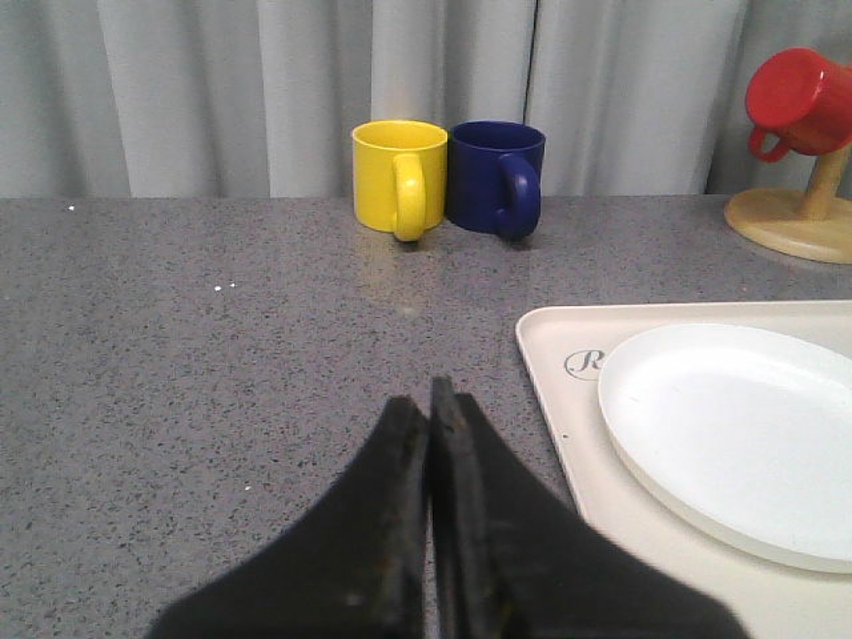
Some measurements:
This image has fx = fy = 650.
1. Is the yellow mug seen at column 397, row 153 narrow enough to go between the gripper's fingers at their full opening of 5cm?
A: No
B: Yes
A
2. In the picture, would the yellow mug seen at column 397, row 153 be moved right or left to get to the tray seen at column 782, row 602?
A: left
B: right
B
3. Judging by depth from the camera, is the red mug seen at column 800, row 92 closer or farther than the tray seen at column 782, row 602?
A: farther
B: closer
A
4. Camera-relative depth: does the tray seen at column 782, row 602 move closer or farther to get to the yellow mug seen at column 397, row 153?
A: closer
B: farther
B
5. Compared to the red mug seen at column 800, row 92, does the yellow mug seen at column 397, row 153 lie to the left or the right in this wrist-camera image?
A: right
B: left
B
6. To get to the tray seen at column 782, row 602, what vertical direction in the photo does the yellow mug seen at column 397, row 153 need to move in?
A: down
B: up
A
7. Compared to the tray seen at column 782, row 602, is the red mug seen at column 800, row 92 down or up on screen?
A: down
B: up
B
